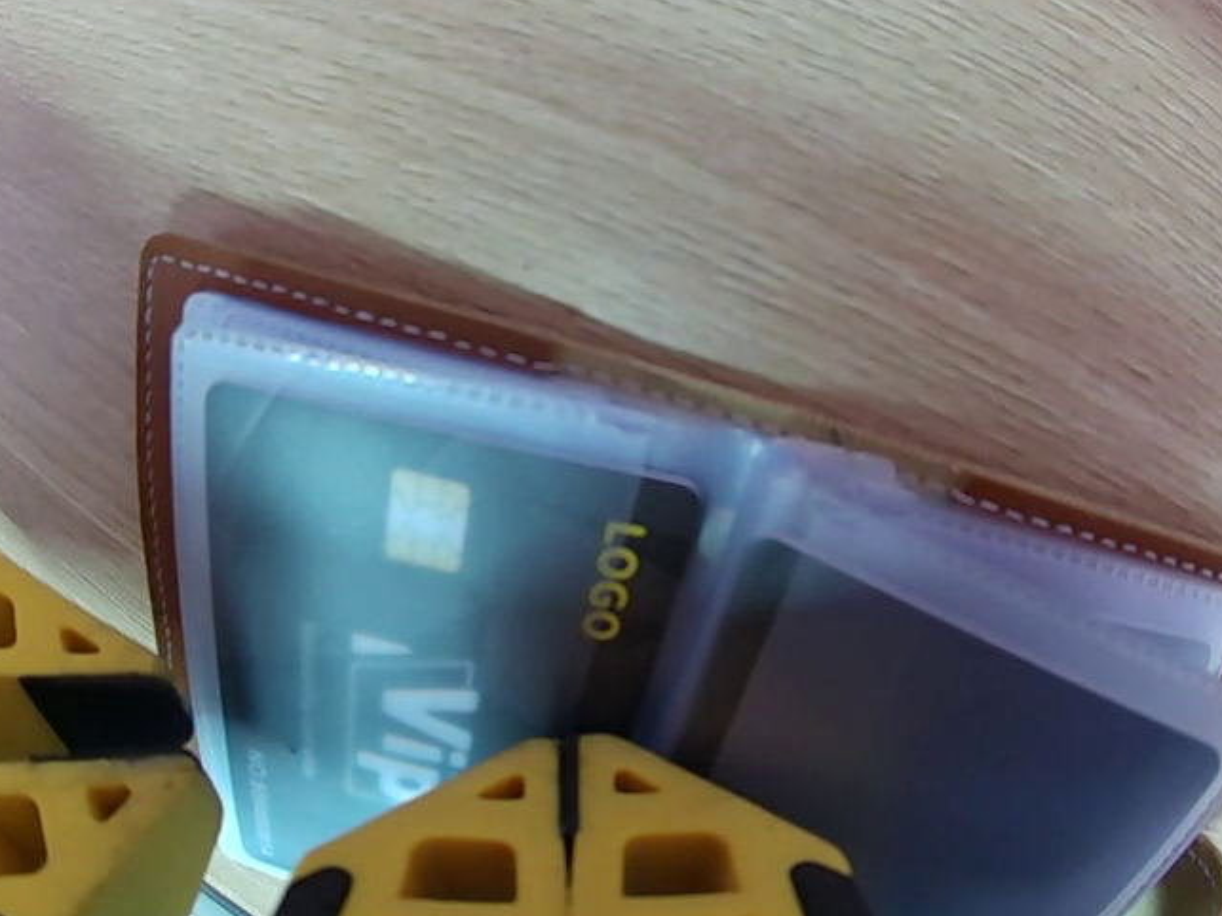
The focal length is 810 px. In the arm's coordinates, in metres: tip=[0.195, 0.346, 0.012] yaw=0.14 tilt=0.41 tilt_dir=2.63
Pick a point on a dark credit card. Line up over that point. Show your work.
Dark credit card: at (436, 597)
Where the gripper would land: (605, 733)
Offset right in the picture ≈ -0.016 m
Offset up in the picture ≈ 0.024 m
Picture right, in the arm's axes = (cos(yaw), sin(yaw)) = (cos(0.14), sin(0.14)) = (0.990, 0.140)
Picture up, in the arm's axes = (-sin(yaw), cos(yaw)) = (-0.140, 0.990)
Move = offset right × picture right + offset up × picture up = -0.016 × (0.990, 0.140) + 0.024 × (-0.140, 0.990) = (-0.019, 0.022) m
Goal = tip + move = (0.195, 0.346) + (-0.019, 0.022) = (0.176, 0.368) m
Distance to move = √((-0.019)² + 0.022²) = 0.029 m
Lined up before moving (within 0.02 m)? 0.029 ≥ 0.02, so no
